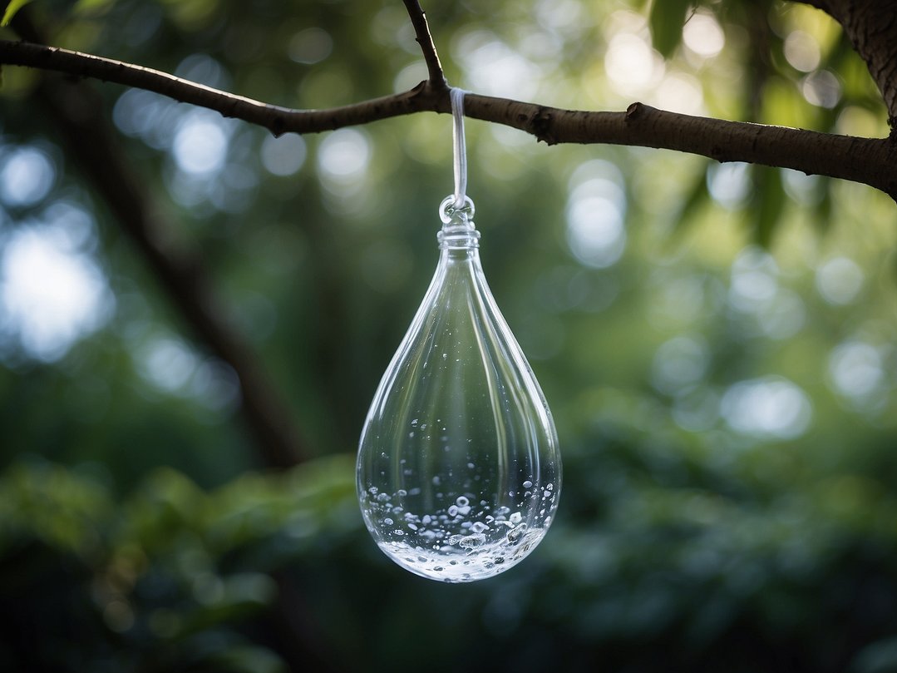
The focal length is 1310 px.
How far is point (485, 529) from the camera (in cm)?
49.4
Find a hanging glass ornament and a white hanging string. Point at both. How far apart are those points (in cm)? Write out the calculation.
Hanging glass ornament: at (458, 423), depth: about 49.7 cm
White hanging string: at (459, 145), depth: about 50.6 cm
Offset across the image: about 10.7 cm
Depth offset = 50.6 - 49.7 = 0.9 cm
Straight-line distance = sqrt(offset across the image^2 + depth offset^2) = sqrt(10.7^2 + 0.9^2) = 10.7 cm
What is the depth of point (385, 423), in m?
0.503
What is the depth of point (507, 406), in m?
0.505
